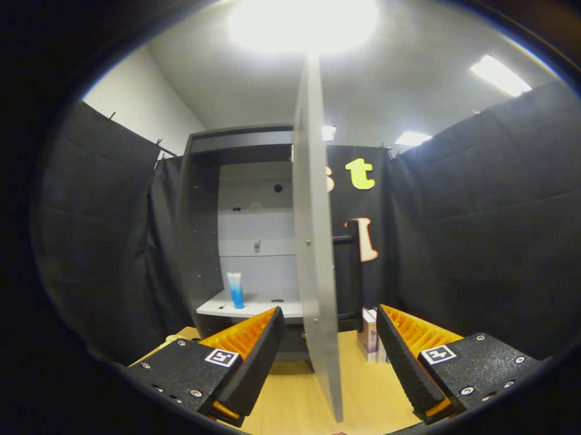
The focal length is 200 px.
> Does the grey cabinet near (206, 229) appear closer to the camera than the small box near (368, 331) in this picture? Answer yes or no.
No
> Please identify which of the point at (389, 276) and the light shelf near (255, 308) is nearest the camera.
The light shelf near (255, 308)
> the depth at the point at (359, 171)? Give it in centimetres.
Roughly 131.8 cm
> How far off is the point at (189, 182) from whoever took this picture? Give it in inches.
Roughly 22.6 in
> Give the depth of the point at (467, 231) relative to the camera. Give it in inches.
Roughly 25.7 in
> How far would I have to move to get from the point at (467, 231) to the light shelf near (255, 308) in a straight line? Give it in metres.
Roughly 0.976 m
